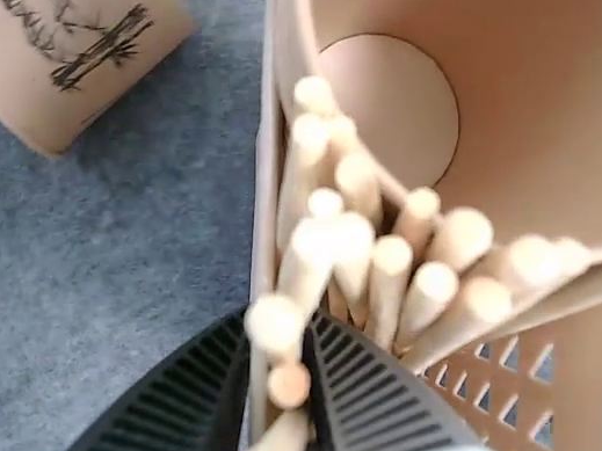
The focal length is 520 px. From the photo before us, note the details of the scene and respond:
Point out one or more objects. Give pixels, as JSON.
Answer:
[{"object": "basket wall", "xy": [572, 366]}]

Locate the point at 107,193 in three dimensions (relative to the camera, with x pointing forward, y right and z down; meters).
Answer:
(0.270, -0.100, -0.017)

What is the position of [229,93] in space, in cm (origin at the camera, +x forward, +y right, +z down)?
(27.1, -3.7, -6.8)

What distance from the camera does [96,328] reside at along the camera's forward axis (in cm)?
26.9

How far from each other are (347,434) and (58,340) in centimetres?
22.9

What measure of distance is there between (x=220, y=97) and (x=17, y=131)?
0.098 meters

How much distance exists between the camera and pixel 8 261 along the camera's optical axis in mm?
270

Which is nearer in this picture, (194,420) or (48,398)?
(194,420)

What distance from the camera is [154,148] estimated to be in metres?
0.270

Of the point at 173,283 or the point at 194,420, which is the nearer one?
the point at 194,420

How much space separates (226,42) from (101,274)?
136 millimetres

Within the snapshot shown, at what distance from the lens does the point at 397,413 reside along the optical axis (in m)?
0.089

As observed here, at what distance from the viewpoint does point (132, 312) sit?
0.269 meters

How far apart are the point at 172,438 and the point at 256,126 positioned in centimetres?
20.3

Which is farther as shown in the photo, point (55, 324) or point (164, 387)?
point (55, 324)

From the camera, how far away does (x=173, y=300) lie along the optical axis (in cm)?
26.8

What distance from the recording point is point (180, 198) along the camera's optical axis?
0.883 ft

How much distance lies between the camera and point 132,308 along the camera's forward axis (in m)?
0.269
